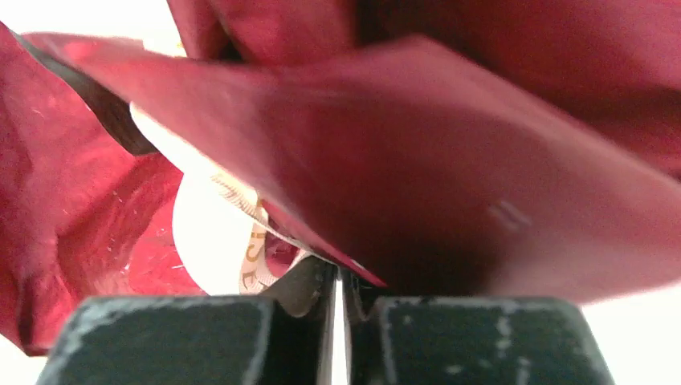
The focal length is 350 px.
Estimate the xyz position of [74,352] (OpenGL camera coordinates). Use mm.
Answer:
(-24, -15, -31)

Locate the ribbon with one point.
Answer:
[253, 249]

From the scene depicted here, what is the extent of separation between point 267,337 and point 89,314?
0.018 m

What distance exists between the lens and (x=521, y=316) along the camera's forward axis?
1.30 inches

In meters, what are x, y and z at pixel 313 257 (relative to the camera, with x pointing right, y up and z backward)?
(-0.009, -0.020, -0.108)

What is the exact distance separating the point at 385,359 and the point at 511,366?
0.036ft

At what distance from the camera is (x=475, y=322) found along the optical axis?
3.3cm

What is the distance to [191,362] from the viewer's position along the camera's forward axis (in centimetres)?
3.0

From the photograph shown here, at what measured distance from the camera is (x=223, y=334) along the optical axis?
0.032 m

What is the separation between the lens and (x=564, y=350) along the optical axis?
1.21 inches

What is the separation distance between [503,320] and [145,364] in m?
0.033

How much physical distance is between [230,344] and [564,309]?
0.106ft

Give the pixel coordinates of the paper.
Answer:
(442,160)

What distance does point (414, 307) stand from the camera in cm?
3.4

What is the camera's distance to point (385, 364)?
0.100ft

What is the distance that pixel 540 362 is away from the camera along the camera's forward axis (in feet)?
0.099
